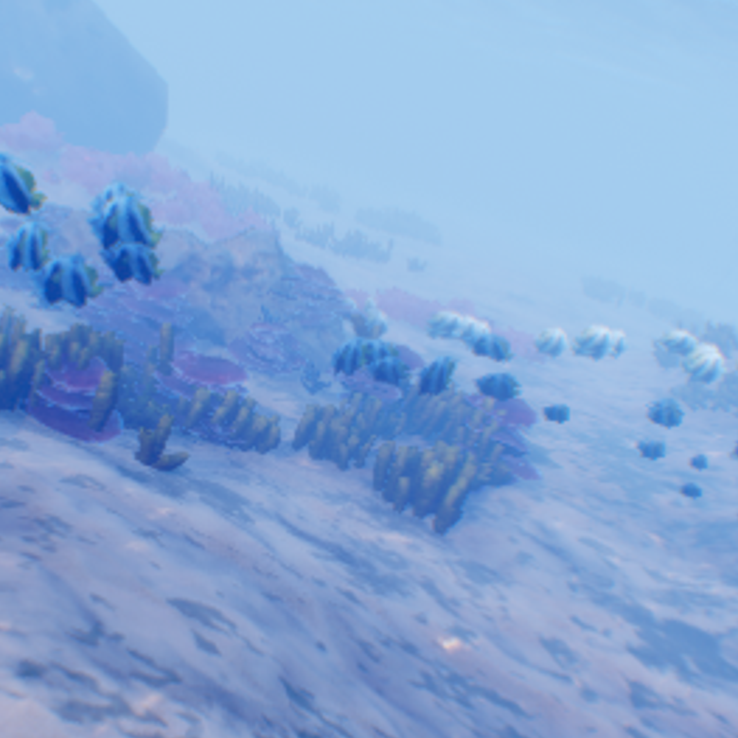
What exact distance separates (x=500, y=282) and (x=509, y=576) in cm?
2422

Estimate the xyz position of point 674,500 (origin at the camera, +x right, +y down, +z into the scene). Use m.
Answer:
(4.57, 2.09, 14.37)

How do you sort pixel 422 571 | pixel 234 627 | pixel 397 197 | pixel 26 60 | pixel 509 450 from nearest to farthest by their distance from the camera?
pixel 234 627 < pixel 422 571 < pixel 509 450 < pixel 26 60 < pixel 397 197

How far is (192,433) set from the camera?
1066 cm

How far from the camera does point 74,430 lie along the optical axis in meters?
8.44

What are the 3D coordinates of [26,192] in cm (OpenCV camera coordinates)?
(-281, -142, 712)

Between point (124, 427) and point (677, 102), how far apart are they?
81495 mm

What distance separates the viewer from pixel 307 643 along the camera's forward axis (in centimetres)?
579

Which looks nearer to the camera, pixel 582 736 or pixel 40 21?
pixel 582 736

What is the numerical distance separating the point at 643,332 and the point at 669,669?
25144 mm

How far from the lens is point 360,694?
18.5 feet

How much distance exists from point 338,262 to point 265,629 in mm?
21955

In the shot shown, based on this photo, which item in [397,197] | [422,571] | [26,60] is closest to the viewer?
[422,571]

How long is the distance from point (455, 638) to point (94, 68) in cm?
2428

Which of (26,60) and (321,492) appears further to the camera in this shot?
(26,60)

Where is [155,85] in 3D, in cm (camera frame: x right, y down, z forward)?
(-700, -898, 2896)

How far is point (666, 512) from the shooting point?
1386cm

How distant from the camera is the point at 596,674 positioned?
8472 millimetres

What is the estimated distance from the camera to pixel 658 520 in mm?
13439

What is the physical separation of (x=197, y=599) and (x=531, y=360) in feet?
53.9

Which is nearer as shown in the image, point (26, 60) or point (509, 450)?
point (509, 450)

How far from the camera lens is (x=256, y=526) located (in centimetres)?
805

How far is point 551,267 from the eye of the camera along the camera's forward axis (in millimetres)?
47358
